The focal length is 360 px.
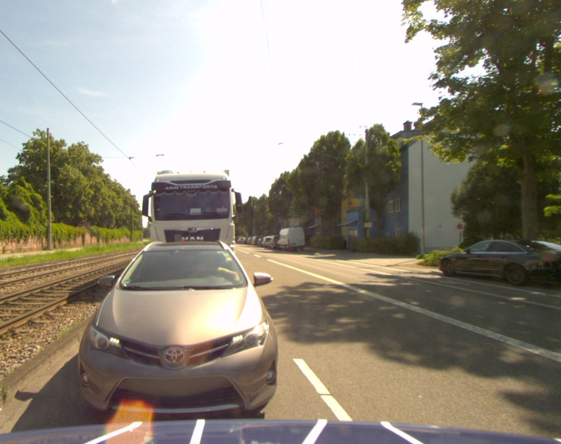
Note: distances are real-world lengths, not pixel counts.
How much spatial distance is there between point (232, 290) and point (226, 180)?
8.53 meters

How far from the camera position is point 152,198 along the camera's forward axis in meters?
9.49

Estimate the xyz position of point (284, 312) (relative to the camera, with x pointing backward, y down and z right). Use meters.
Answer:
(-7.61, 1.90, 0.01)

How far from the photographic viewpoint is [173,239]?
9.66 meters

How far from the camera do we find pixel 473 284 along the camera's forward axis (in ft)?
46.1

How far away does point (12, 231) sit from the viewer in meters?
23.4

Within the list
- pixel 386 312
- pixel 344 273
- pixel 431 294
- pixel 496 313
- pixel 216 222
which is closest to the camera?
pixel 386 312

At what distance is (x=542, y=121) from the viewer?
49.5 feet

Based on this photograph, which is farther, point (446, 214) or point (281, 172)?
point (281, 172)

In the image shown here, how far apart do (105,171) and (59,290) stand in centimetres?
5726

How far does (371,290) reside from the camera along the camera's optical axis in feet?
36.1

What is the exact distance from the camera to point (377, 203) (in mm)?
34140

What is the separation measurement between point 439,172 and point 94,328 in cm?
3547

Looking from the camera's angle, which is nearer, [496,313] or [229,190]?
[496,313]

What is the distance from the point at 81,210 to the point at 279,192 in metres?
32.5

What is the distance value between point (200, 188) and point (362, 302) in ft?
16.9

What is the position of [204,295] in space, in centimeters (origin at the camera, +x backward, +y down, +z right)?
(-377, 80, -84)

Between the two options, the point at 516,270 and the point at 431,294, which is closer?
the point at 431,294

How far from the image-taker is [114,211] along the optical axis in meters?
65.7

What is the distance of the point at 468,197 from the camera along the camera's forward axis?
76.4ft

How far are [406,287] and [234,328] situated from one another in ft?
32.6

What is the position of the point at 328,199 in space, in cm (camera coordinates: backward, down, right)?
(-4212, -239, 467)

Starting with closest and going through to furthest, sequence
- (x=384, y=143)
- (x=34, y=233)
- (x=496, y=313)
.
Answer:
(x=496, y=313), (x=34, y=233), (x=384, y=143)
